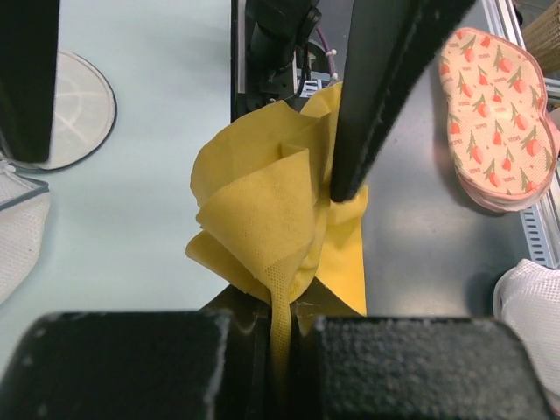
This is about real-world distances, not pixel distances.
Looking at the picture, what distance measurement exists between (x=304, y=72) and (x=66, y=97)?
0.316 metres

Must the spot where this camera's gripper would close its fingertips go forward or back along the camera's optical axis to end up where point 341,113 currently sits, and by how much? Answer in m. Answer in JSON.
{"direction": "back", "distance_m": 0.050}

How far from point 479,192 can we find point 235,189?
1.769ft

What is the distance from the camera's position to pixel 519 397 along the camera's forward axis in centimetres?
2.8

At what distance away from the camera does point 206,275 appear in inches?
15.54

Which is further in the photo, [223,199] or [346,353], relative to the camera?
[223,199]

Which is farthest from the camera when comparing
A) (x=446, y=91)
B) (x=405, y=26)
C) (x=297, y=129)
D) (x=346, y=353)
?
(x=446, y=91)

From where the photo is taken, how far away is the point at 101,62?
0.438 m

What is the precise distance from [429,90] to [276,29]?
320mm

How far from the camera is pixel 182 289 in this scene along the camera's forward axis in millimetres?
383

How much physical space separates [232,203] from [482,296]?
1.723 ft

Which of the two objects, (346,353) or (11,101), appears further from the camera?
(11,101)

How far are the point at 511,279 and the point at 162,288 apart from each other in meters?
0.465

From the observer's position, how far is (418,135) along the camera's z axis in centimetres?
54.5

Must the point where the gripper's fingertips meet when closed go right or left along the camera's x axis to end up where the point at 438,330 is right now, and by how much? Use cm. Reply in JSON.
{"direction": "right", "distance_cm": 1.7}

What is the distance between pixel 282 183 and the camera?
80 millimetres

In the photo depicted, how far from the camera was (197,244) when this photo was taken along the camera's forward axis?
9.1 cm

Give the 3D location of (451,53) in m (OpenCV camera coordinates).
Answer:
(0.298, -0.277, 0.589)

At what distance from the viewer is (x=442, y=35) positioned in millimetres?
70

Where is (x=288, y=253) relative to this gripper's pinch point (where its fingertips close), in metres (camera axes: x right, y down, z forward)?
(0.003, -0.008, -0.071)

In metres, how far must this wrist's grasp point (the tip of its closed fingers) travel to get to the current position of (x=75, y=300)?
0.302

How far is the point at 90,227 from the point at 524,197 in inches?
24.07

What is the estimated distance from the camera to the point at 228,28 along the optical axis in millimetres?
513

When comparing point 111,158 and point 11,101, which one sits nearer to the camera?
point 11,101

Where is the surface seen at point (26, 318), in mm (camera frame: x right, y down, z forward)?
(-254, 107, 333)

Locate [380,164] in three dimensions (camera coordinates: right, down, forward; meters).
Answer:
(0.147, -0.069, 0.506)

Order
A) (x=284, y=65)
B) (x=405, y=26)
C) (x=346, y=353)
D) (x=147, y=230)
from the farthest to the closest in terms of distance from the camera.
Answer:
(x=284, y=65)
(x=147, y=230)
(x=405, y=26)
(x=346, y=353)
